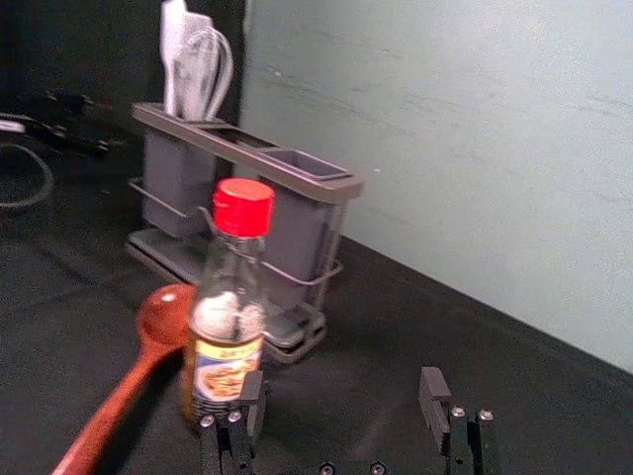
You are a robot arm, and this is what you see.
Q1. How much distance separates the camera from the red cap at column 242, row 202?
A1. It's about 19.1 centimeters away.

Q2. Checking: how far is the spoon at column 161, row 319 from my camera right now?
A2. It's about 32.9 centimeters away.

Q3. Tell me how wide the red cap at column 242, row 202 is.
A3. Something like 2.9 centimeters.

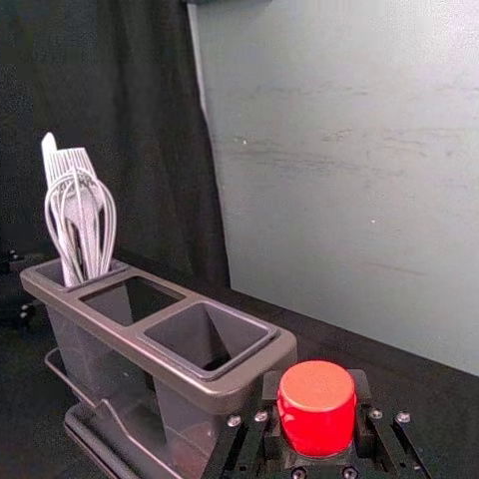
Q4. How much distance separates the camera from the red cap at column 315, row 394?
A4. It's about 13.1 centimeters away.

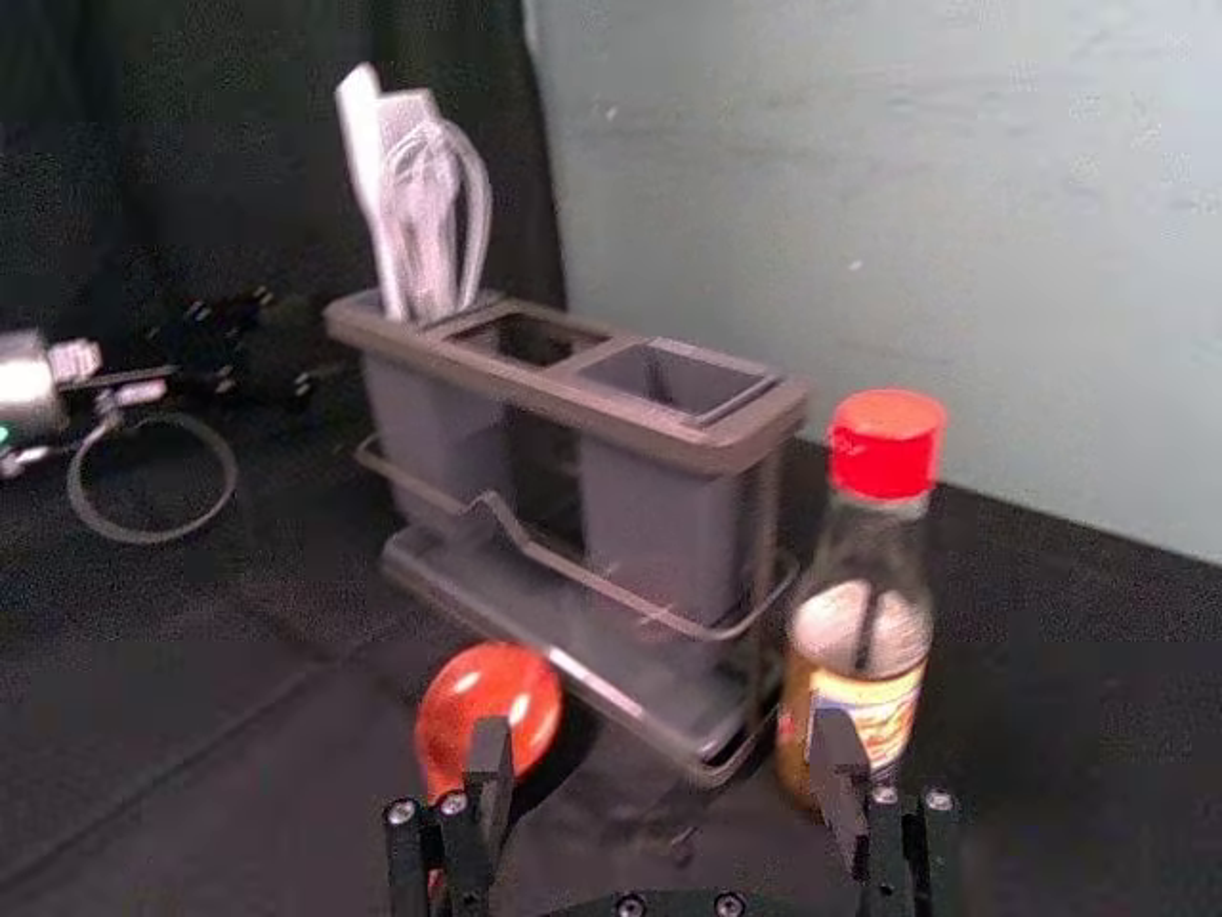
Q5. How much distance separates the camera from the red cap at column 884, row 434?
A5. It's about 21.5 centimeters away.

